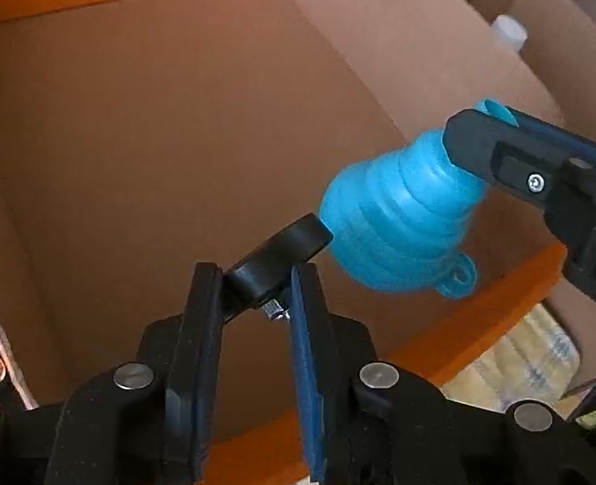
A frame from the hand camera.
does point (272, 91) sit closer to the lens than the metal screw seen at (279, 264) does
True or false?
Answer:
False
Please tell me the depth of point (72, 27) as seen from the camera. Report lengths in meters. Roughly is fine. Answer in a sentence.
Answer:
Point (72, 27) is at a depth of 0.27 m.
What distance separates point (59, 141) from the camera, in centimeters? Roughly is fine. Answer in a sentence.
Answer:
Point (59, 141) lies at roughly 23 cm from the camera.
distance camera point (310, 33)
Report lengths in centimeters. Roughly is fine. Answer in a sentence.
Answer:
Point (310, 33) has a depth from the camera of 33 cm.
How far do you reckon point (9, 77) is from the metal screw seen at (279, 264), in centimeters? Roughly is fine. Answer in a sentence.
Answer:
The vector from point (9, 77) to the metal screw seen at (279, 264) has a length of 22 cm.
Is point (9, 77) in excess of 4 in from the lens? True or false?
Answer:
True
